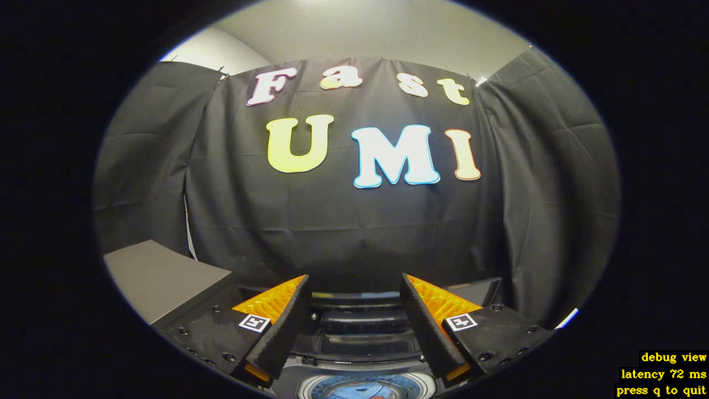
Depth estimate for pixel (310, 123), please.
Around 726 mm.
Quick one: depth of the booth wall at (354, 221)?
The camera is 712 mm from the booth wall at (354, 221).
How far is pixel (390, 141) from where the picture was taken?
It's about 716 mm away.
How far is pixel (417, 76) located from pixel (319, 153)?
It's about 800 mm.
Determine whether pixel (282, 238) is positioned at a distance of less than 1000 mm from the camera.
yes
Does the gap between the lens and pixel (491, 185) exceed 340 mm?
yes
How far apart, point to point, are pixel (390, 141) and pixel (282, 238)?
The distance is about 658 mm.
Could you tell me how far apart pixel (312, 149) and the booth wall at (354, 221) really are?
About 397 mm, straight-line.
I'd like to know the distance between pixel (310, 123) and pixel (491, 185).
It comes to 915 mm.
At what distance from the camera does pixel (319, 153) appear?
Looks like 724 mm.
